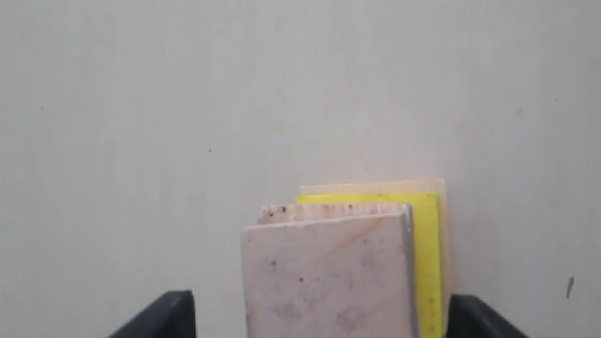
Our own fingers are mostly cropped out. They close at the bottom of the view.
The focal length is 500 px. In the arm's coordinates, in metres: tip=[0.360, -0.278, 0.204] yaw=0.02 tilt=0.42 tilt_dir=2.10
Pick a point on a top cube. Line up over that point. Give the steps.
Top cube: pixel (331, 300)
Spot straight below the gripper: (327, 329)
Gap right in the picture ≈ 0.001 m
Gap up in the picture ≈ 0.007 m
Picture right, in the arm's axes = (cos(yaw), sin(yaw)) = (cos(0.02), sin(0.02)) = (1.000, 0.020)
Picture up, in the arm's axes = (-sin(yaw), cos(yaw)) = (-0.020, 1.000)
Move = gap right · picture right + gap up · picture up = 0.001 · (1.000, 0.020) + 0.007 · (-0.020, 1.000) = (0.001, 0.007) m
Goal = tip + move = (0.360, -0.278) + (0.001, 0.007) = (0.361, -0.271) m
Distance to move = √(0.001² + 0.007²) = 0.007 m
Lined up already (within 0.02 m)? 0.007 < 0.02, so yes
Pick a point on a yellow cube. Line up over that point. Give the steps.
Yellow cube: pixel (431, 270)
Spot straight below the gripper: (327, 329)
Gap right in the picture ≈ 0.025 m
Gap up in the picture ≈ 0.002 m
Picture right, in the arm's axes = (cos(yaw), sin(yaw)) = (cos(0.02), sin(0.02)) = (1.000, 0.020)
Picture up, in the arm's axes = (-sin(yaw), cos(yaw)) = (-0.020, 1.000)
Move = gap right · picture right + gap up · picture up = 0.025 · (1.000, 0.020) + 0.002 · (-0.020, 1.000) = (0.025, 0.003) m
Goal = tip + move = (0.360, -0.278) + (0.025, 0.003) = (0.385, -0.275) m
Distance to move = √(0.025² + 0.003²) = 0.025 m
Lined up already (within 0.02 m)? 0.025 ≥ 0.02, so no
